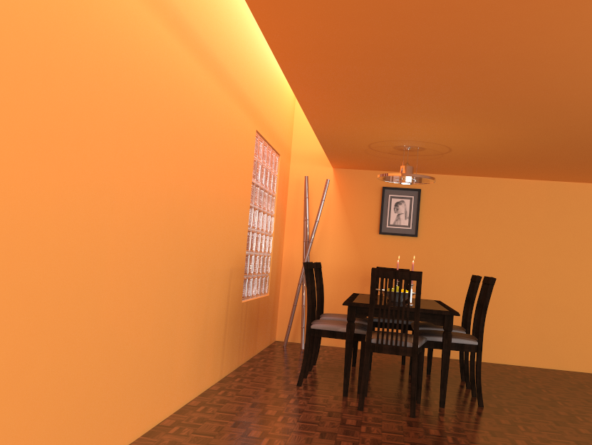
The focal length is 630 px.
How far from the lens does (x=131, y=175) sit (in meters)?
2.41

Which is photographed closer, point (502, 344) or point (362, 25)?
point (362, 25)

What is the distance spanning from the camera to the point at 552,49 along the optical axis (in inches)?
98.8

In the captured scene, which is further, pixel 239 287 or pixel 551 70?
pixel 239 287

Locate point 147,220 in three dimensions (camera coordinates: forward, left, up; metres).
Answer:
(2.60, 0.61, 0.01)

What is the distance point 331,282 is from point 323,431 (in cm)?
311

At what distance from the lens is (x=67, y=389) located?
2.01 metres

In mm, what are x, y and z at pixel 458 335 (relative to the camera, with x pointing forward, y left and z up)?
(3974, -1021, -710)

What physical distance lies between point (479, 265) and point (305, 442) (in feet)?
11.7

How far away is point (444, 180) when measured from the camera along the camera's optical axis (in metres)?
6.00

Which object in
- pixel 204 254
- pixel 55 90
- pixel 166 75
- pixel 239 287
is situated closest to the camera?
pixel 55 90

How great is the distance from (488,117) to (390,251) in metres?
2.52

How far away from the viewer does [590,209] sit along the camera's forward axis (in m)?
5.81

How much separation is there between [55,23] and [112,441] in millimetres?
1525

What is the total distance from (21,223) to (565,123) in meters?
3.08

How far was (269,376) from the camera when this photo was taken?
4264 millimetres

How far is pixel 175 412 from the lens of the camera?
10.3 feet

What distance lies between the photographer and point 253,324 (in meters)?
4.95

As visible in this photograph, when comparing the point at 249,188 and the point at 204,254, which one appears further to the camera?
the point at 249,188

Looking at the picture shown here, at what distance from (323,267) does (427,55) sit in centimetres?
361

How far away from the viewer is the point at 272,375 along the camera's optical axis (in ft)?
14.2

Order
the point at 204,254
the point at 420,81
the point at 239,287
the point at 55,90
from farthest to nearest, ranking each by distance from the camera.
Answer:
the point at 239,287, the point at 204,254, the point at 420,81, the point at 55,90

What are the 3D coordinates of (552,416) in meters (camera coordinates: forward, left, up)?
(3.79, -1.54, -1.16)
